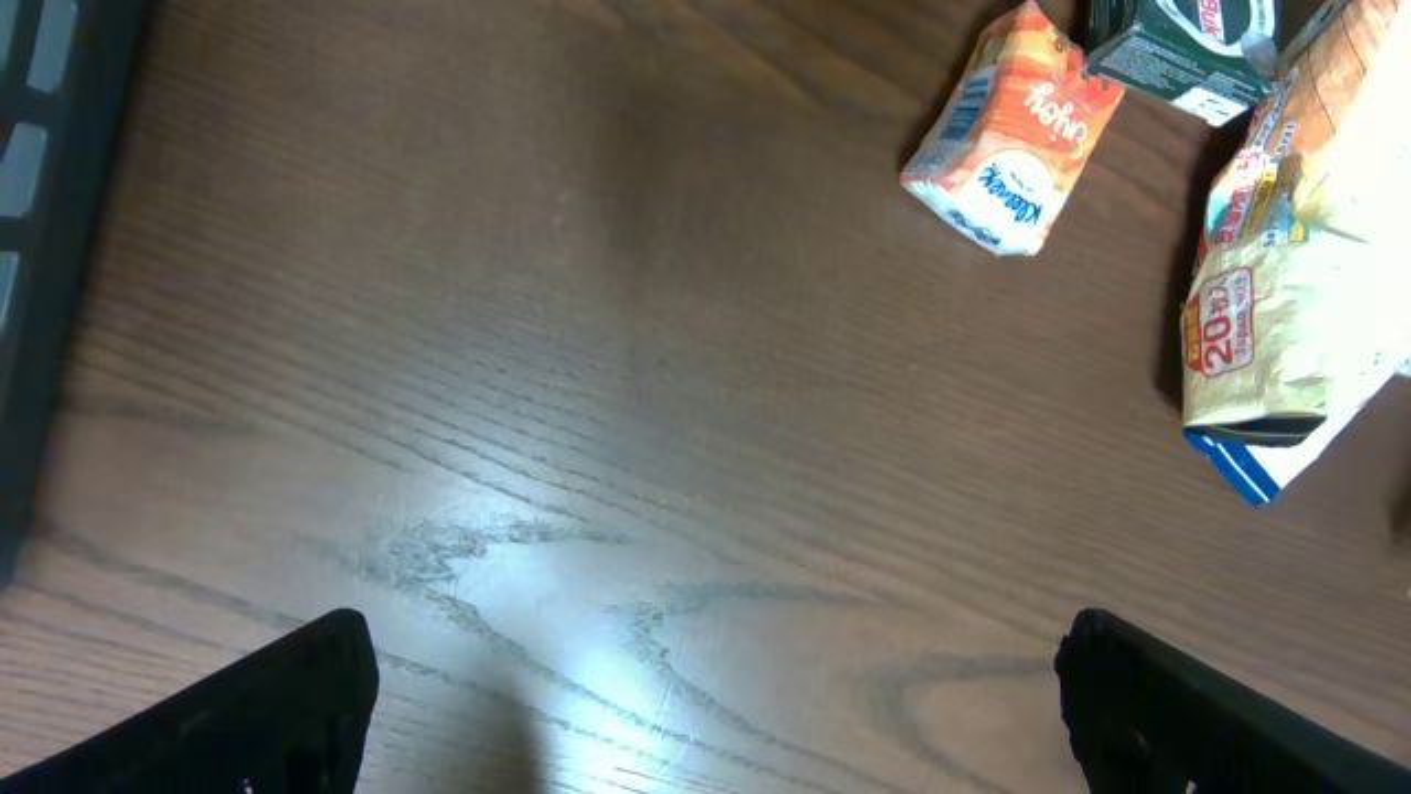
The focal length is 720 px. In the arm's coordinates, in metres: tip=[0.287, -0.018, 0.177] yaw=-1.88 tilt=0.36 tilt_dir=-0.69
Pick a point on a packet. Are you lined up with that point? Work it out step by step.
Packet: pixel (997, 164)
Where the gripper would land: (641, 427)
Gap right in the picture ≈ 0.120 m
Gap up in the picture ≈ 0.096 m
Picture right, in the arm's axes = (cos(yaw), sin(yaw)) = (cos(-1.88), sin(-1.88)) = (-0.304, -0.953)
Picture up, in the arm's axes = (-sin(yaw), cos(yaw)) = (0.953, -0.304)
Move = gap right × picture right + gap up × picture up = 0.120 × (-0.304, -0.953) + 0.096 × (0.953, -0.304) = (0.055, -0.144) m
New position = tip + move = (0.287, -0.018) + (0.055, -0.144) = (0.342, -0.162) m
Distance to move = √(0.055² + (-0.144)²) = 0.154 m
Lined up (within 0.02 m)? 0.154 ≥ 0.02, so no
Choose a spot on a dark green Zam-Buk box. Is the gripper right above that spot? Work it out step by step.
Dark green Zam-Buk box: pixel (1187, 51)
Where the gripper would land: (641, 427)
Gap right in the picture ≈ 0.181 m
Gap up in the picture ≈ 0.133 m
Picture right, in the arm's axes = (cos(yaw), sin(yaw)) = (cos(-1.88), sin(-1.88)) = (-0.304, -0.953)
Picture up, in the arm's axes = (-sin(yaw), cos(yaw)) = (0.953, -0.304)
Move = gap right × picture right + gap up × picture up = 0.181 × (-0.304, -0.953) + 0.133 × (0.953, -0.304) = (0.072, -0.213) m
New position = tip + move = (0.287, -0.018) + (0.072, -0.213) = (0.359, -0.231) m
Distance to move = √(0.072² + (-0.213)²) = 0.225 m
Lined up (within 0.02 m)? 0.225 ≥ 0.02, so no
